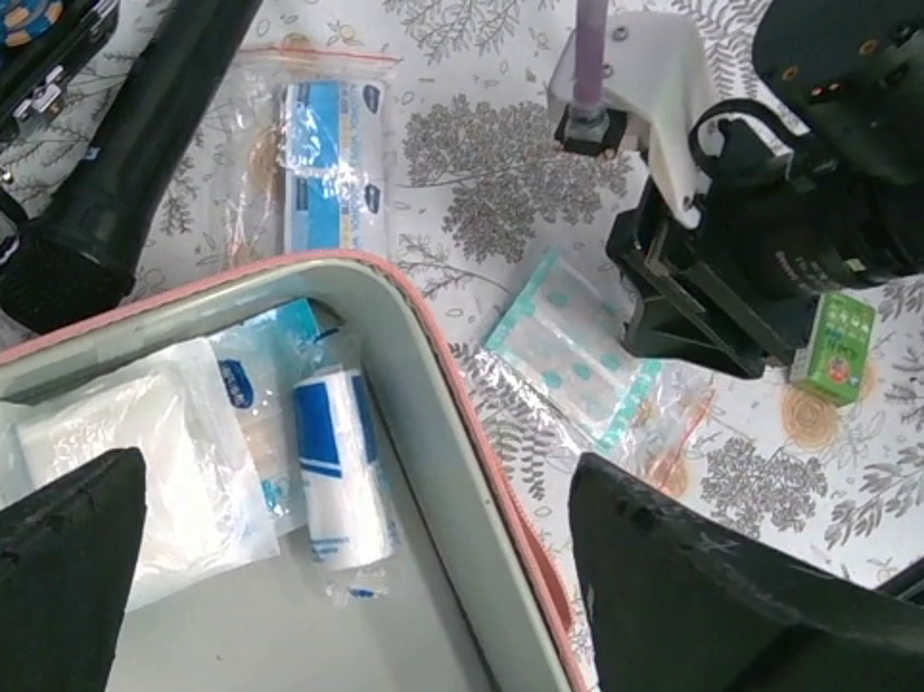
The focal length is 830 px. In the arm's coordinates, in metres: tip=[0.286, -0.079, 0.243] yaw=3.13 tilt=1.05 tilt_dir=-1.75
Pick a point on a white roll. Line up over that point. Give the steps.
White roll: at (349, 520)
Spot straight below the gripper: (217, 483)
Gap right in the image ≈ 0.053 m
Gap up in the image ≈ -0.014 m
Image right, in the arm's axes = (cos(yaw), sin(yaw)) = (cos(3.13), sin(3.13)) = (-1.000, 0.012)
Image up, in the arm's axes = (-sin(yaw), cos(yaw)) = (-0.012, -1.000)
Move = gap right × image right + gap up × image up = 0.053 × (-1.000, 0.012) + (-0.014) × (-0.012, -1.000) = (-0.053, 0.015) m
Goal = tip + move = (0.286, -0.079) + (-0.053, 0.015) = (0.233, -0.064) m
Distance to move = √((-0.053)² + 0.015²) = 0.055 m
Already lined up (within 0.02 m)? 0.055 ≥ 0.02, so no
